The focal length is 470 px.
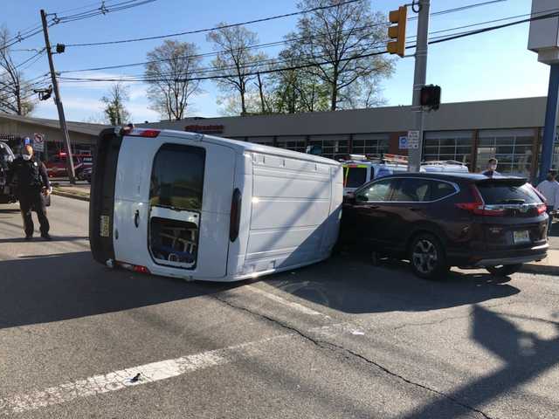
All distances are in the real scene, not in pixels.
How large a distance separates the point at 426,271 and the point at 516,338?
2.38 meters

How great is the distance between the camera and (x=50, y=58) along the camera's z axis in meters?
25.1

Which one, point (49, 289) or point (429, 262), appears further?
point (429, 262)

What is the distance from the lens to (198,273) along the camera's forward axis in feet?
19.3

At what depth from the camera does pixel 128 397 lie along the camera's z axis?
10.7 ft

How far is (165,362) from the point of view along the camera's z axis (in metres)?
3.87

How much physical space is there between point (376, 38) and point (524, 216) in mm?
39654

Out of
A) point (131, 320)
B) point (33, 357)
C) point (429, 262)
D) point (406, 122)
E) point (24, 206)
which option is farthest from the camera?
point (406, 122)

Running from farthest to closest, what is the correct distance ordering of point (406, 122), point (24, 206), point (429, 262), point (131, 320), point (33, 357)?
point (406, 122) > point (24, 206) > point (429, 262) > point (131, 320) > point (33, 357)

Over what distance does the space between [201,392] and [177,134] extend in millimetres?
3266

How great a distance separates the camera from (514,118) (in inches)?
1036

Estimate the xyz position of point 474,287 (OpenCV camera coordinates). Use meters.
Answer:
(2.81, 1.13, 6.90)

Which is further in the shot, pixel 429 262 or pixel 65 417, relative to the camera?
pixel 429 262

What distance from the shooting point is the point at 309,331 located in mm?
4773

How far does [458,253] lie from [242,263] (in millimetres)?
3075

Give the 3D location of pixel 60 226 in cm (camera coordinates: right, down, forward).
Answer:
(-527, 41, 1122)

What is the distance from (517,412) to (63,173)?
124 ft

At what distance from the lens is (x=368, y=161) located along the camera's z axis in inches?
525

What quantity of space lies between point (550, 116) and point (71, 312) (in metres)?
14.7

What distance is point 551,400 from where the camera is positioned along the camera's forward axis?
3518 mm

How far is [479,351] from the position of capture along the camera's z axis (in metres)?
4.42

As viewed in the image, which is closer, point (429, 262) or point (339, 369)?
point (339, 369)

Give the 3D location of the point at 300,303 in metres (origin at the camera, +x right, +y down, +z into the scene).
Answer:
(0.26, 1.14, 5.74)
